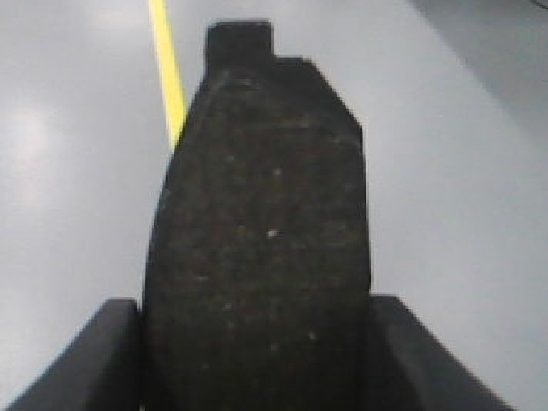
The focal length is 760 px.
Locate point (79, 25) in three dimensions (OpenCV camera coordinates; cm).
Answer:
(-68.9, -63.7, 264.0)

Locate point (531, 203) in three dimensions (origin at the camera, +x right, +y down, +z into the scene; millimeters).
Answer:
(637, -5, 1906)

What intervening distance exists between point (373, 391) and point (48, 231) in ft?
5.539

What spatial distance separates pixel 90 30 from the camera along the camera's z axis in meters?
2.604

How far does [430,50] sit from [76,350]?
2.618 metres

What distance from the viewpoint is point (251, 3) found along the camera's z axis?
2.872 m

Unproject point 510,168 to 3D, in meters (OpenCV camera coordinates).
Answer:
(0.625, -0.099, 2.033)

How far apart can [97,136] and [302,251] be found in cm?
198.6

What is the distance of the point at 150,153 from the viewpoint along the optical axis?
1.973 m

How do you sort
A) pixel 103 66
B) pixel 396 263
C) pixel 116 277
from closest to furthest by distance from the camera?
pixel 116 277 → pixel 396 263 → pixel 103 66

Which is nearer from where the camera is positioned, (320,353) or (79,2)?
(320,353)

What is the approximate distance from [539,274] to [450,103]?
0.758 meters

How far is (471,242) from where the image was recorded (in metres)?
1.780

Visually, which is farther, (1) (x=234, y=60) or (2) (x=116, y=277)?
(2) (x=116, y=277)

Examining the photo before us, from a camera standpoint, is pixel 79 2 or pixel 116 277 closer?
pixel 116 277

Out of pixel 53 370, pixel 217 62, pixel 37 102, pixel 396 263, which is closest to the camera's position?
pixel 53 370

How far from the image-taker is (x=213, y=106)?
0.118 m

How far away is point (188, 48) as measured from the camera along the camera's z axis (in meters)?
2.505

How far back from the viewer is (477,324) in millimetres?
1573

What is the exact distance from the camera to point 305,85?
0.134 metres

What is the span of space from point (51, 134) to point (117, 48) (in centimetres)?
56.3

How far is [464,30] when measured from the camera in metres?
2.753

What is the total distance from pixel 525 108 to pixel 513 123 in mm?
116
